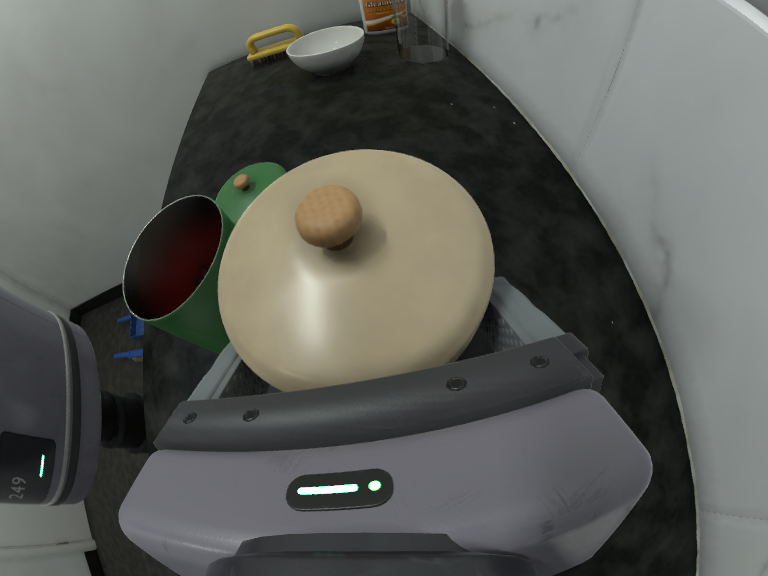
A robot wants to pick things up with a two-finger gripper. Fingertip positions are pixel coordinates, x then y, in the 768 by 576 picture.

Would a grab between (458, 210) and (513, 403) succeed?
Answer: No

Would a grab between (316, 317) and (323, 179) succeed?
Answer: Yes

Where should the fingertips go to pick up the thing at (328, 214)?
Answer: [[280, 264], [394, 211]]

